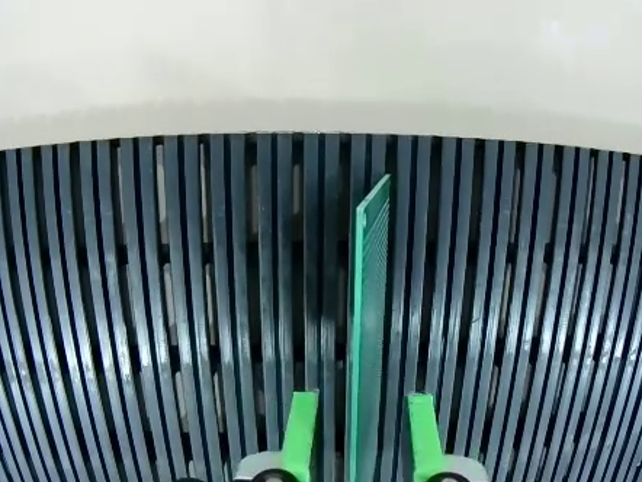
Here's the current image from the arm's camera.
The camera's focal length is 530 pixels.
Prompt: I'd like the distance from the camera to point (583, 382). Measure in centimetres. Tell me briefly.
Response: 20.0 cm or so.

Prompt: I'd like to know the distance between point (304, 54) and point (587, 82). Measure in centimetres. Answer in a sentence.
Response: My estimate is 11.8 cm.

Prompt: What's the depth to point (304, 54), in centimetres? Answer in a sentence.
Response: It's roughly 18.7 cm from the lens.

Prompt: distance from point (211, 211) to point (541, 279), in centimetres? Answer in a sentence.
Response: My estimate is 12.8 cm.

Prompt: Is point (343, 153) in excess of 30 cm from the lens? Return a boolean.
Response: False

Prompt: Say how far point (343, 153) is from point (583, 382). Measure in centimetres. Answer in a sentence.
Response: They're about 14.1 cm apart.

